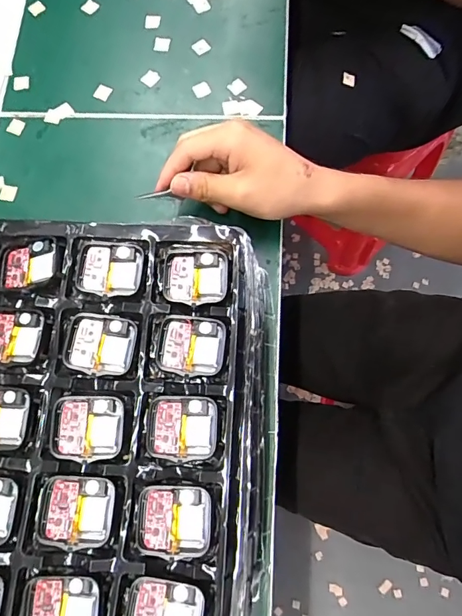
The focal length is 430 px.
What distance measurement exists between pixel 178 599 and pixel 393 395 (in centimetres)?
35.0

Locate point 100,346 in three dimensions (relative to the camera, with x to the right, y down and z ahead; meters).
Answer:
(-0.084, 0.025, 0.273)

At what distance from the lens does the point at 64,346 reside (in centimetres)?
26.7

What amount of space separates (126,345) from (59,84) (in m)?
0.330

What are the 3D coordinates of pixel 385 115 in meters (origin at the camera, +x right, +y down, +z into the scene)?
(0.211, -0.262, 0.581)

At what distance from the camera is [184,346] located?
0.271m

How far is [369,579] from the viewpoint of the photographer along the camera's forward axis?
93.9 cm

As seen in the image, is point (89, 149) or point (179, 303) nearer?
point (179, 303)

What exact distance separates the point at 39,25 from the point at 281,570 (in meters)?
1.062

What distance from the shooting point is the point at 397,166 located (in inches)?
31.14

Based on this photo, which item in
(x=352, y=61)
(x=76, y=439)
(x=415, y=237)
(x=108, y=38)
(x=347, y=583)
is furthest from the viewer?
(x=347, y=583)

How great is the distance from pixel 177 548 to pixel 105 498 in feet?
0.166

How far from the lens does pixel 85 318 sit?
0.893 feet

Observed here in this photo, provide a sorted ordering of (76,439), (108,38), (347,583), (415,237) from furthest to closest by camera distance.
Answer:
(347,583), (108,38), (415,237), (76,439)

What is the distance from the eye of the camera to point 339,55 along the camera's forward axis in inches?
21.72

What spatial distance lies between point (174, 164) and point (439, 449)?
0.416 metres

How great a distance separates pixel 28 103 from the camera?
44.5 centimetres

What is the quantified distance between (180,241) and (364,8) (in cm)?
50.7

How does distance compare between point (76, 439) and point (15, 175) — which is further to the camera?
point (15, 175)

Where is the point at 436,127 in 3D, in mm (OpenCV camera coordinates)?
(316, -278, 654)

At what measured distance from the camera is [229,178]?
34.8 cm

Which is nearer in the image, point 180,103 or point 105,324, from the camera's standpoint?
point 105,324

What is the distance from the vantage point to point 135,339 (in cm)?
27.4
